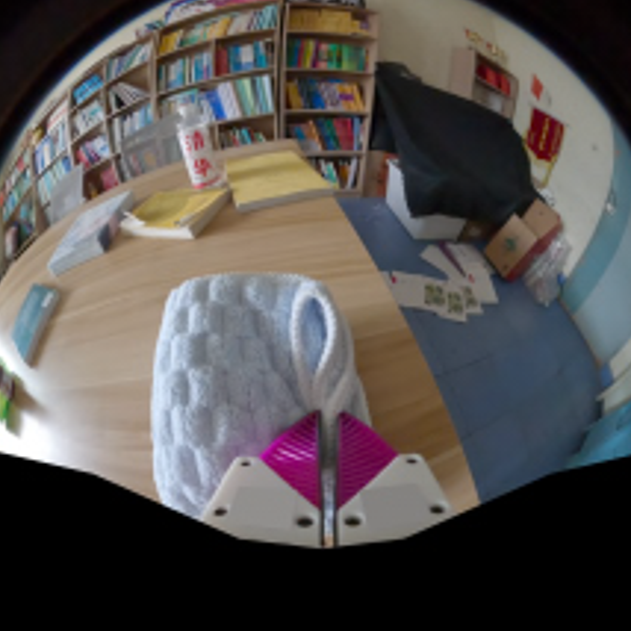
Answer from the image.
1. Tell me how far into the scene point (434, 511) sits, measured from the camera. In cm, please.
6.2
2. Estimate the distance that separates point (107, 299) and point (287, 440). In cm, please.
37.0
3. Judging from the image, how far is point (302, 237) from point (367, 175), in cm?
169.2
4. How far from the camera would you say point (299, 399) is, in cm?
14.6
